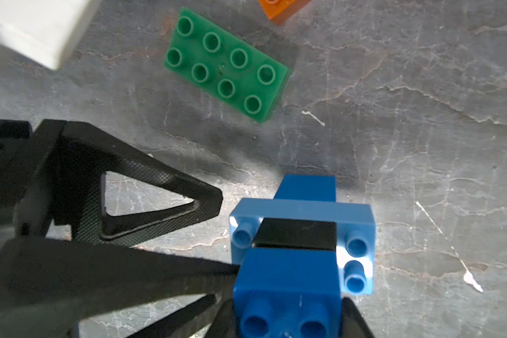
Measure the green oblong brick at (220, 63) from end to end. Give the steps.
Physical size ~ 6.5 cm
Edges: (173, 35), (278, 98)
Size in pixels = sqrt((278 - 173)**2 + (98 - 35)**2) = 122 px
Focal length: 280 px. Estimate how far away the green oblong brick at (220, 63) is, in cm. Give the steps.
Depth = focal length * physical size / size in pixels = 280 * 6.5 / 122 = 14.9 cm
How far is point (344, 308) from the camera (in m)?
0.086
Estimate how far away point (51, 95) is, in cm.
19.3
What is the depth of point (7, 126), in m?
0.118
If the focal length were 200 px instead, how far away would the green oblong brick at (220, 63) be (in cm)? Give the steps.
Depth = focal length * physical size / size in pixels = 200 * 6.5 / 122 = 10.7 cm
